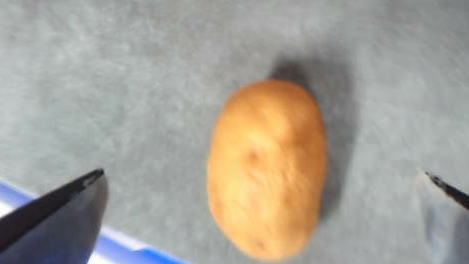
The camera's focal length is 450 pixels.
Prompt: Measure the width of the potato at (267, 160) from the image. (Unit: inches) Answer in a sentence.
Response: The estimated width of the potato at (267, 160) is 2.4 inches.

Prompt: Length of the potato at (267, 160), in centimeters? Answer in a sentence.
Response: From one end to the other, the potato at (267, 160) is roughly 9.2 centimeters.

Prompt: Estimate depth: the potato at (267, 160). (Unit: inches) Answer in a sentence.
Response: Seen from the camera, the potato at (267, 160) lies at a depth of 8.5 inches.

